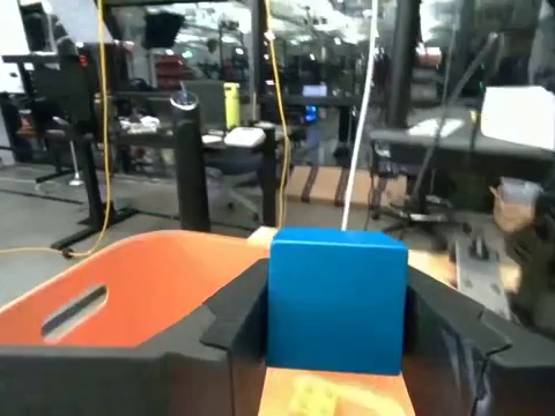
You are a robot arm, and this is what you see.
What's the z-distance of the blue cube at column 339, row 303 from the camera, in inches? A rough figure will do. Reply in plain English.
The range from the camera to the blue cube at column 339, row 303 is 3in.

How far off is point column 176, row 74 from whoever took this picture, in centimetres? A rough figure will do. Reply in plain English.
The depth of point column 176, row 74 is 385cm.

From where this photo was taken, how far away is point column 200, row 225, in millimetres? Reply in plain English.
From the viewpoint of this photo, point column 200, row 225 is 1740mm away.

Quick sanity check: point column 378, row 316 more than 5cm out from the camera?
Yes

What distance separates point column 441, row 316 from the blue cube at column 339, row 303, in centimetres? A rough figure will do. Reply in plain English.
The distance from point column 441, row 316 to the blue cube at column 339, row 303 is 2cm.

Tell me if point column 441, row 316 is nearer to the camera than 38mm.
No

